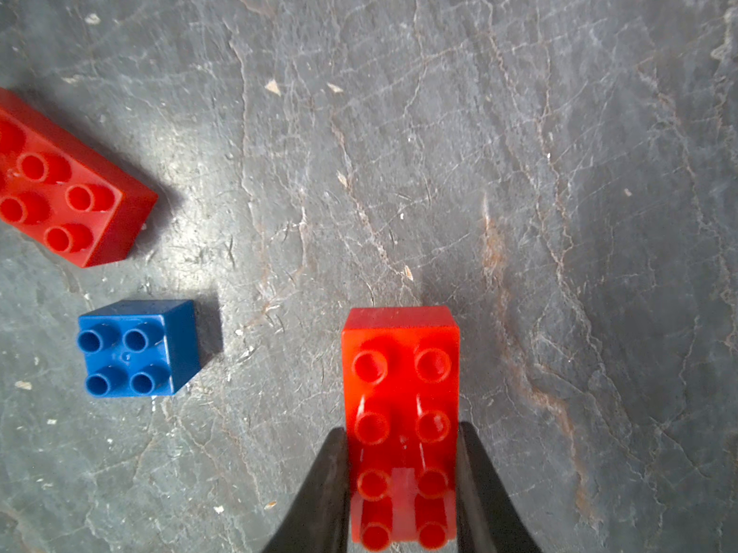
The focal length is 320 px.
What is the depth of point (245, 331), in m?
0.143
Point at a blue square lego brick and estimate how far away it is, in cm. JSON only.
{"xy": [136, 337], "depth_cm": 12.0}
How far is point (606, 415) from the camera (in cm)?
16.2
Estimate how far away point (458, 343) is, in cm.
8.6
